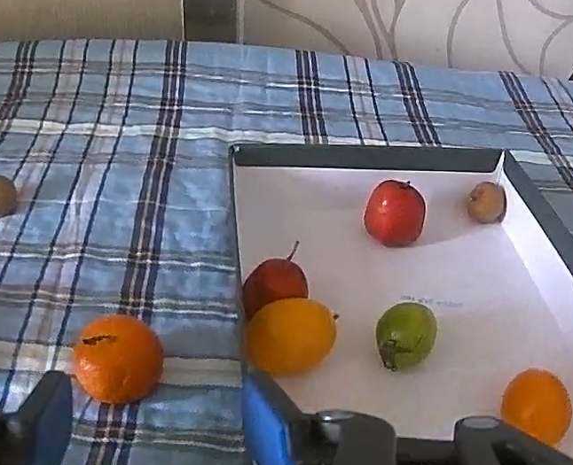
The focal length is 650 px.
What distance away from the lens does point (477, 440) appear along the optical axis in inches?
3.42

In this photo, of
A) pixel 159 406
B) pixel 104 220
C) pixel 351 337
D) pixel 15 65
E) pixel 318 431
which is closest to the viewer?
pixel 318 431

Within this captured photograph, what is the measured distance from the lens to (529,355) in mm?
304

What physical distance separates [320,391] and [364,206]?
0.458 ft

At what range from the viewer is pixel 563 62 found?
2.273 ft

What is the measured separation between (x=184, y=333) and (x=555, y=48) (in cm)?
57.8

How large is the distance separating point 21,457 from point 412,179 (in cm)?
33.6

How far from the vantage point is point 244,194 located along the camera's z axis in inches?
14.71

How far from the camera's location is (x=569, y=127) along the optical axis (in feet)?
1.668

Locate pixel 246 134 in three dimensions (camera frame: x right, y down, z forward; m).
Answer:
(-0.028, -0.070, 0.466)

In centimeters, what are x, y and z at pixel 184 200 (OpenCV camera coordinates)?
(-6.1, -1.9, 39.1)

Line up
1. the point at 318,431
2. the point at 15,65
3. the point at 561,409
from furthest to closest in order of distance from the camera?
the point at 15,65, the point at 561,409, the point at 318,431

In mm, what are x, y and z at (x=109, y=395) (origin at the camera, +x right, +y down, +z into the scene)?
(-71, 67, 257)

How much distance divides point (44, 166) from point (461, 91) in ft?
1.115

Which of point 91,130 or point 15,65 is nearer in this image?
point 91,130

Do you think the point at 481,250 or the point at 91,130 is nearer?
the point at 481,250

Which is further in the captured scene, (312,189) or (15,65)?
(15,65)

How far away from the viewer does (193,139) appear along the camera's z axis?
17.76 inches

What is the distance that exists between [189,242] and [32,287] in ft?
0.294

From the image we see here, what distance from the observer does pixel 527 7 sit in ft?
2.158

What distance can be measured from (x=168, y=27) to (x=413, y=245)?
374 mm

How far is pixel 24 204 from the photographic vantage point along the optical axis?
37.7 cm

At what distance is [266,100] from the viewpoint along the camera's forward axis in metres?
0.502
